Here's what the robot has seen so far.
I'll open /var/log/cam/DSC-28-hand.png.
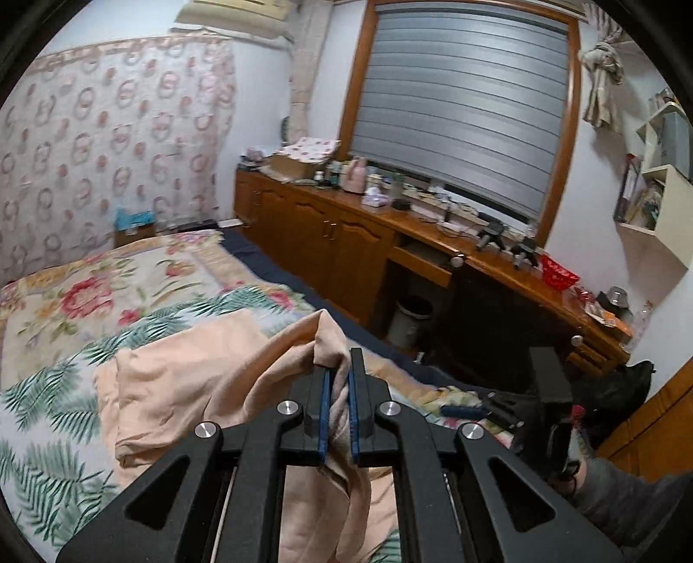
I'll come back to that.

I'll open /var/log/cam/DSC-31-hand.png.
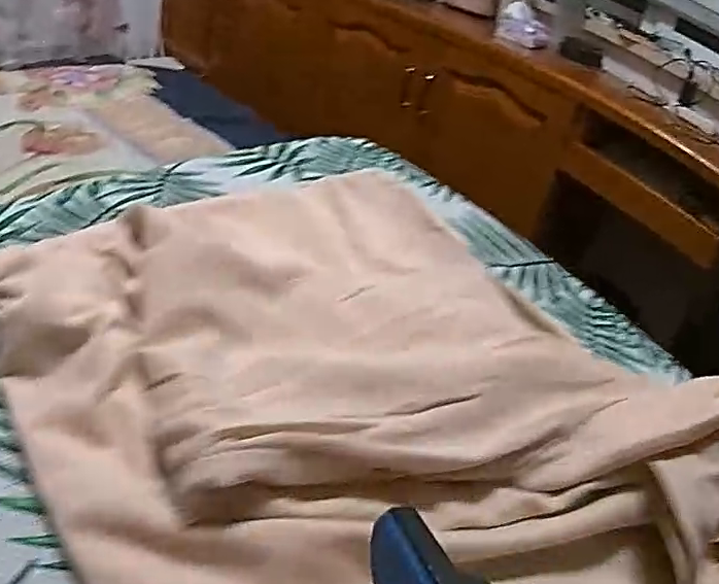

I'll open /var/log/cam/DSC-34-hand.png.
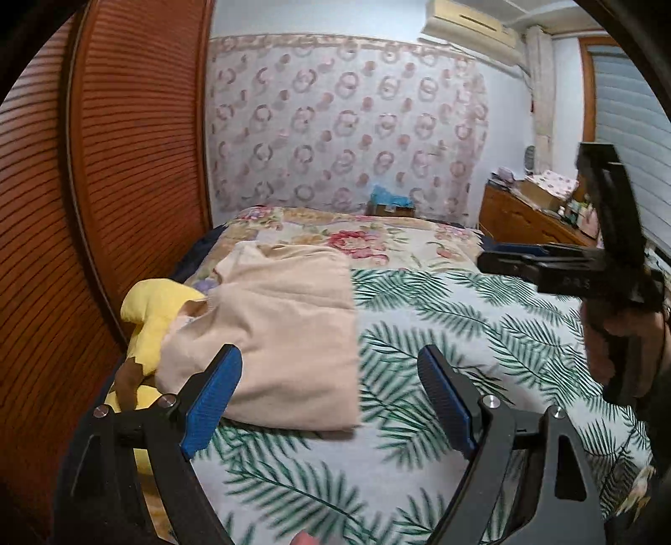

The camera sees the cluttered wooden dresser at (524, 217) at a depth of 1354mm.
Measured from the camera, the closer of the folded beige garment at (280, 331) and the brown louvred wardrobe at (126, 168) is the folded beige garment.
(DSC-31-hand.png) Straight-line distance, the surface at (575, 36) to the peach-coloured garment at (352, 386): 1477mm.
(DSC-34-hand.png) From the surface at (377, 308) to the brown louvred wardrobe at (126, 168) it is 701mm.
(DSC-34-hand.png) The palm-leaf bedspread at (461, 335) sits 262mm from the camera.
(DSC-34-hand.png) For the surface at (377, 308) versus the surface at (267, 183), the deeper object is the surface at (267, 183).
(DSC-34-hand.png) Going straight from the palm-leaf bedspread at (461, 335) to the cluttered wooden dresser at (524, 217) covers 1681mm.
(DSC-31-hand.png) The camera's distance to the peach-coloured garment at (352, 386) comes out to 220mm.
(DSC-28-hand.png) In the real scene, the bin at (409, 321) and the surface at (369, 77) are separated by 1601mm, point to point.
